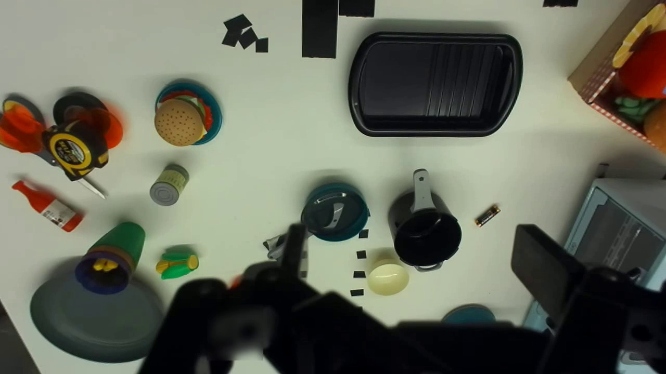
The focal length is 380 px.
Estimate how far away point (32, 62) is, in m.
0.540
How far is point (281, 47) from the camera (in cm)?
55.0
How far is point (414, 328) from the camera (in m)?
0.096
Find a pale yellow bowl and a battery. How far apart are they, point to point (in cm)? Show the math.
Pale yellow bowl: at (389, 277), depth ≈ 75.7 cm
Battery: at (493, 211), depth ≈ 70.3 cm
Gap in the image plane ≈ 22.8 cm
Depth gap = 75.7 - 70.3 = 5.4 cm
Total distance = √(gap in the image plane² + depth gap²) = √(22.8² + 5.4²) = 23.4 cm
